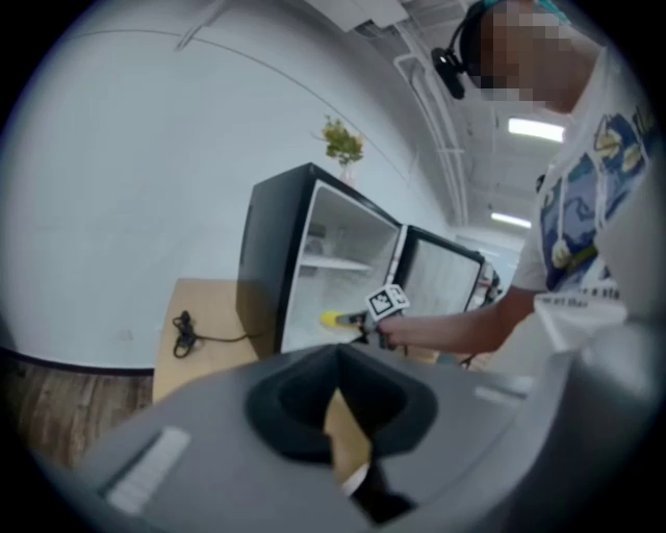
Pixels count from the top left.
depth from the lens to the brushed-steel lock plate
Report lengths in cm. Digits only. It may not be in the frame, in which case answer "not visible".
not visible
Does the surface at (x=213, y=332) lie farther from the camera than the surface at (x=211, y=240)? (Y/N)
N
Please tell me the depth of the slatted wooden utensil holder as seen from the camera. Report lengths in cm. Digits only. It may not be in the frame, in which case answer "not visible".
not visible
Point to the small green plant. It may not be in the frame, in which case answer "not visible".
(x=340, y=142)
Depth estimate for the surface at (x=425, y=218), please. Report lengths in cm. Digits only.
279.6
